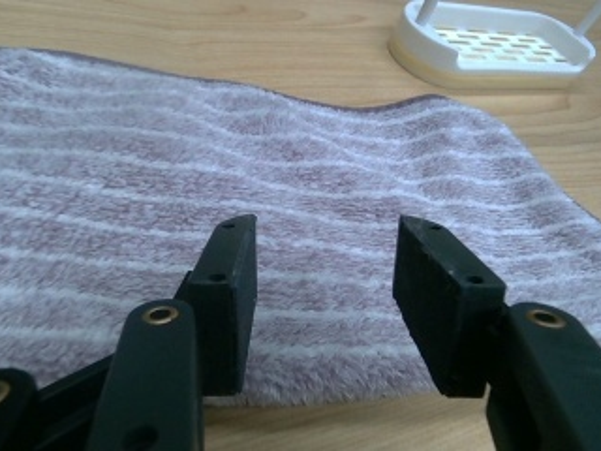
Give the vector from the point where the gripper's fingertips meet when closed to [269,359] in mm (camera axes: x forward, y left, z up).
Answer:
(3, 15, -31)

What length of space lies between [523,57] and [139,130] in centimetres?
28.5

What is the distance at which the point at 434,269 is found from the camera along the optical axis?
8.2 centimetres

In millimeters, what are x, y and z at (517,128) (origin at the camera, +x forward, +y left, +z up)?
(263, -138, 62)

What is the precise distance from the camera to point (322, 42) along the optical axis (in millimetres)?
265

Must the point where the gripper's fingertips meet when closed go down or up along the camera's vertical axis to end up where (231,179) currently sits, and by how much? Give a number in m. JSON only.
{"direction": "up", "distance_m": 0.025}

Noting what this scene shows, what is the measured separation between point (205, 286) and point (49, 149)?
4.43 inches

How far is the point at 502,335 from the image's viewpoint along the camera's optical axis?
0.071 meters

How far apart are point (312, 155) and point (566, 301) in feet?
0.367

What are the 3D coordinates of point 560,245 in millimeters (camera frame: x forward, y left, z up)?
(175, -110, -8)

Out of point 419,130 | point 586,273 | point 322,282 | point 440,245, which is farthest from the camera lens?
point 419,130

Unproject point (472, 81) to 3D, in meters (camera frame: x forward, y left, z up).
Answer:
(0.274, -0.114, 0.096)

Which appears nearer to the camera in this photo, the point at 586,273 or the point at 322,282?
the point at 322,282

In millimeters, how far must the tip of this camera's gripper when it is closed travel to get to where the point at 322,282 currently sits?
26

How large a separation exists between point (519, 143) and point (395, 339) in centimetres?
13.1

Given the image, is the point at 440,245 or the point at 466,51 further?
the point at 466,51

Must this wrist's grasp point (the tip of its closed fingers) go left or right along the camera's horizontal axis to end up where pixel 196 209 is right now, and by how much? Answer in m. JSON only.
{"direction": "left", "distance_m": 0.042}

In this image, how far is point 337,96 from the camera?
231 millimetres

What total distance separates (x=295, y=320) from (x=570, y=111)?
28.3 centimetres

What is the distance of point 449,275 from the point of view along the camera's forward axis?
7.6 cm

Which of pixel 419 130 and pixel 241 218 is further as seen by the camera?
pixel 419 130

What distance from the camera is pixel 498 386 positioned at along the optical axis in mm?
71

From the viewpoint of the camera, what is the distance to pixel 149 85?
0.177m

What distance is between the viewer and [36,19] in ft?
0.673

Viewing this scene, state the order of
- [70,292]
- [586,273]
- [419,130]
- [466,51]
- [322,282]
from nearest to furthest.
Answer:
[70,292]
[322,282]
[586,273]
[419,130]
[466,51]

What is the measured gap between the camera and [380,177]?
176mm

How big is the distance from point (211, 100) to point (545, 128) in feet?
0.731
